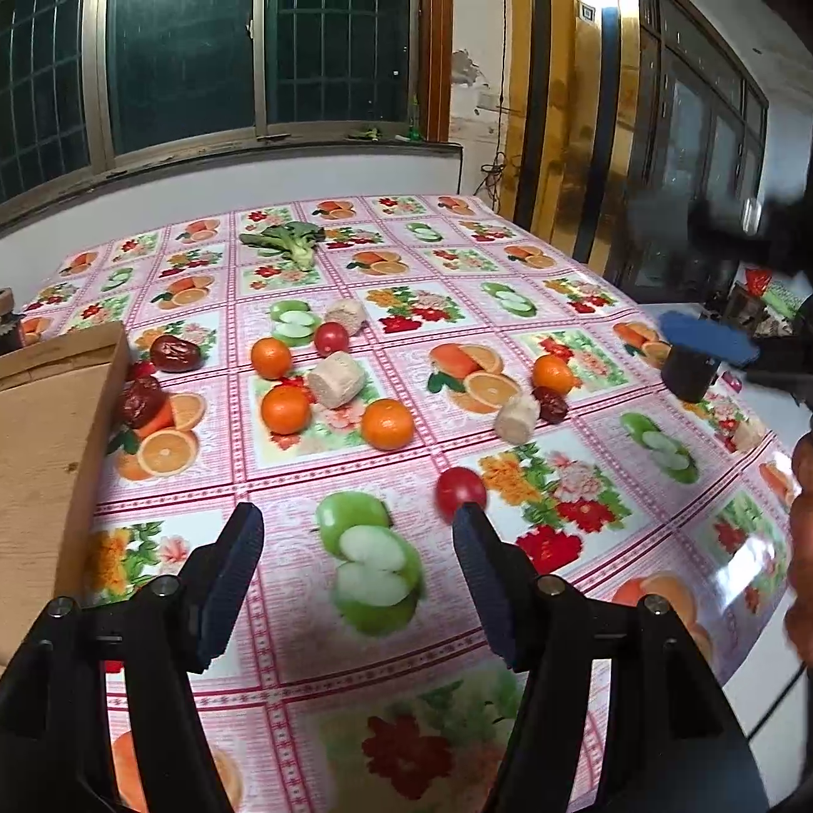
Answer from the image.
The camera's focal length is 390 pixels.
**If the red tomato-like fruit seen at (458, 486) were pushed sideways until it fit snugly against the broccoli, which way would it travel in the photo, right or left? Answer in JSON.**
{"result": "left"}

**Someone ordered these by distance from the lens, farthest first: the broccoli, then the orange seen at (388, 424). Is that correct or wrong? Answer in JSON.**
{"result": "correct"}

**Sliding the broccoli straight sideways in the image until it meets the red tomato-like fruit seen at (458, 486), which direction would it travel: left or right? Answer in JSON.**
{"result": "right"}

**With pixel rows counted downward from the top edge, which has the larger row number, the orange seen at (388, 424) or the broccoli? Answer in JSON.**
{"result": "the orange"}

**With depth measured from the camera, does `depth(the broccoli) < depth(the red tomato-like fruit seen at (458, 486))` hold? Answer in JSON.**
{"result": "no"}

